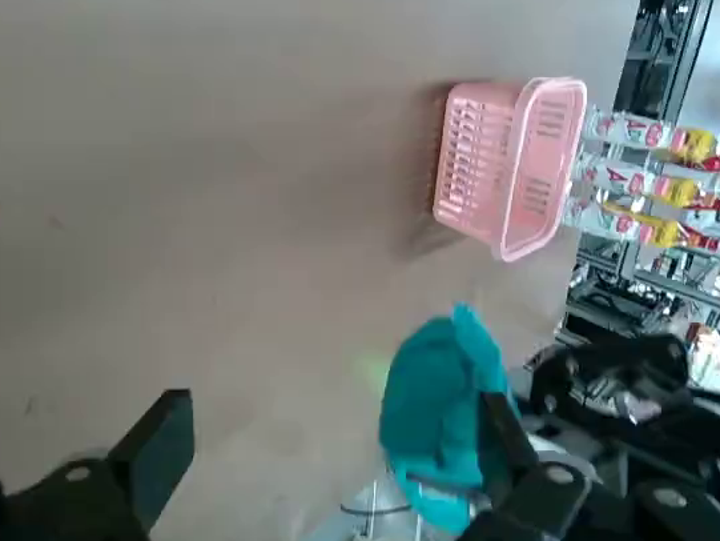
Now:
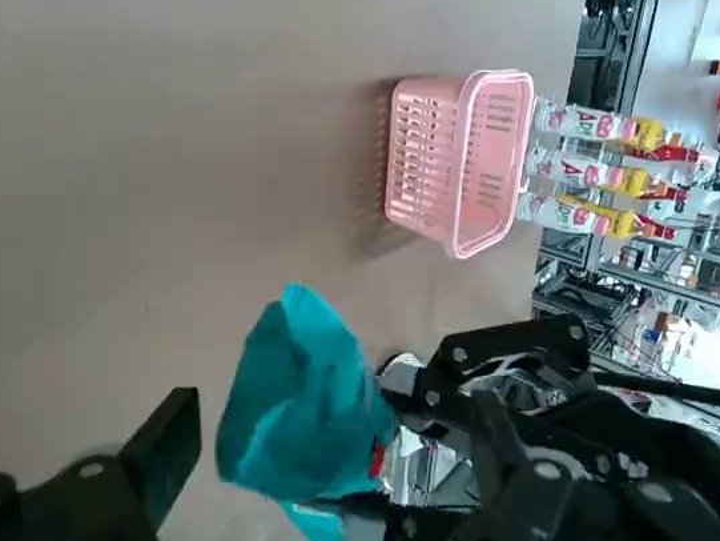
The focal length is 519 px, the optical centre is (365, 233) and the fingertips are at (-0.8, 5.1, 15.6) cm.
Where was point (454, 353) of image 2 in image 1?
[566, 363]
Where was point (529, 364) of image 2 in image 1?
[627, 376]
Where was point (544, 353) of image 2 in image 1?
[644, 367]
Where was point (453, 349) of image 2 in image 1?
[565, 359]
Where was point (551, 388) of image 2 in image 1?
[646, 399]
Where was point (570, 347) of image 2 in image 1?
[669, 363]
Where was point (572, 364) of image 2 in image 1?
[672, 379]
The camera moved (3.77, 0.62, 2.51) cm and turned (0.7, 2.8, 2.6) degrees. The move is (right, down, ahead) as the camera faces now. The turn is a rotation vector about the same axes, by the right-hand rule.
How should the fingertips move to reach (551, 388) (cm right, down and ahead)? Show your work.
Match in image 1: (646, 399)
Lens distortion: small
Without the rotation = (646, 399) rotated by (-0.7, -2.8, -2.6) degrees = (622, 390)
Shift in x = 622 - 551 = 71 px
Pixels from centre = 622 - 365 = 257 px
Depth = (focal length * move right - pixels from centre * move ahead) / shift = (519 * 3.77 - 257 * 2.51) / 71 = (1956.63 - 645.07) / 71 = 1311.56 / 71 = 18.5 cm
Right of the camera = (x - centre x) * depth / focal length = (551 - 365) * 18.5 / 519 = 6.6 cm
Down from the camera = (y - centre y) * depth / focal length = (388 - 233) * 18.5 / 519 = 5.5 cm
Offset = (right, down, depth) - fingertips = (6.6, 5.5, 18.5) - (-0.8, 5.1, 15.6) = (7.4, 0.4, 2.9) cm
Would closing now pinch that exact spot? no
